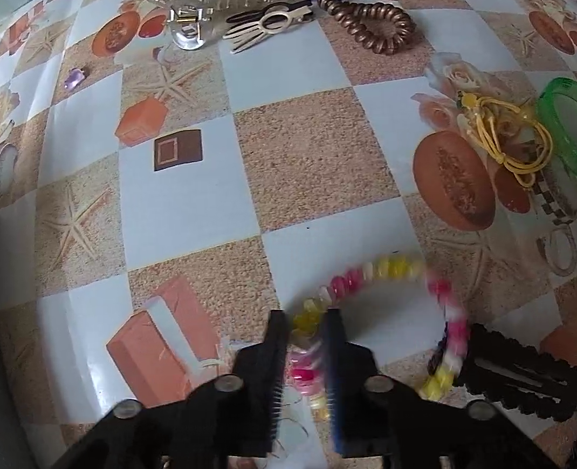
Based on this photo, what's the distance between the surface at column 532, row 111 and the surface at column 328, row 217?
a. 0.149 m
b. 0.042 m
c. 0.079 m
a. 0.149 m
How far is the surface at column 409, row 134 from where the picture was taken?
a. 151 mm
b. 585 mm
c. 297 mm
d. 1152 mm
a. 151 mm
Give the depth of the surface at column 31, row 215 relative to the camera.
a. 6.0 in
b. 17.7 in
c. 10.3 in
a. 6.0 in
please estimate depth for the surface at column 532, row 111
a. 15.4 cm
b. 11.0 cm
a. 15.4 cm
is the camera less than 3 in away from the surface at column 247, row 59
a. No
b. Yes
a. No
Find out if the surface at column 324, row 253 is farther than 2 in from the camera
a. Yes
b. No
a. Yes
